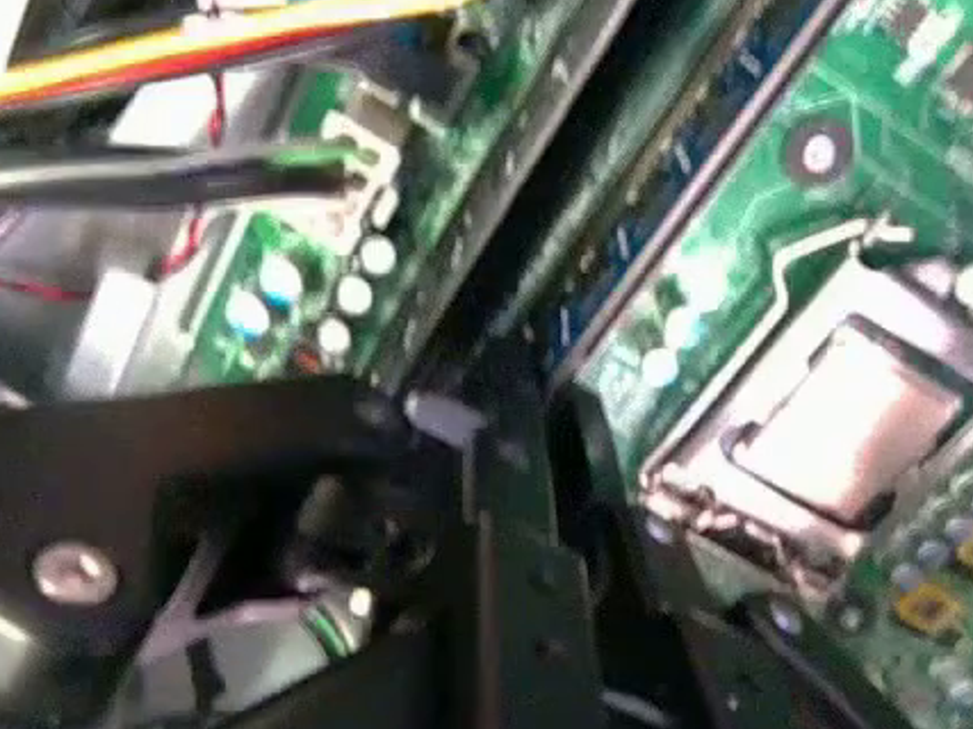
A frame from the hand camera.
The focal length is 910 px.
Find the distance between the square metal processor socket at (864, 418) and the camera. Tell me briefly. The square metal processor socket at (864, 418) sits 17.2 centimeters from the camera.
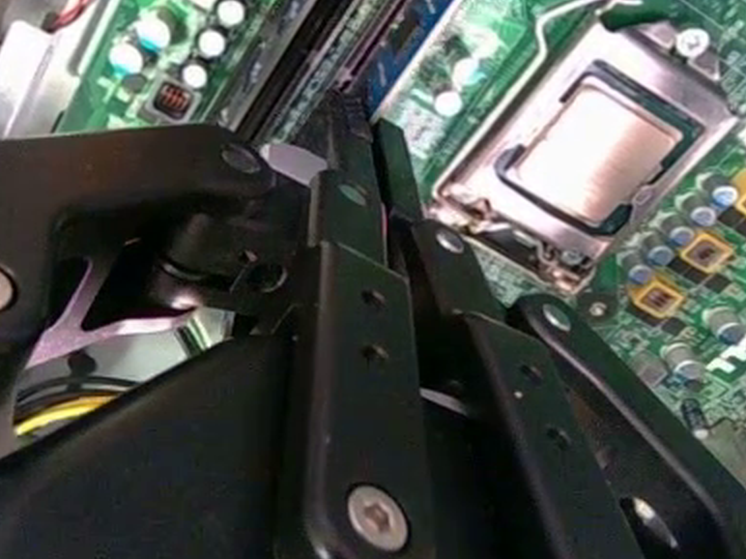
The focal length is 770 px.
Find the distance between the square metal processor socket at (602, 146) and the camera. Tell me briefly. The square metal processor socket at (602, 146) sits 18.7 centimeters from the camera.
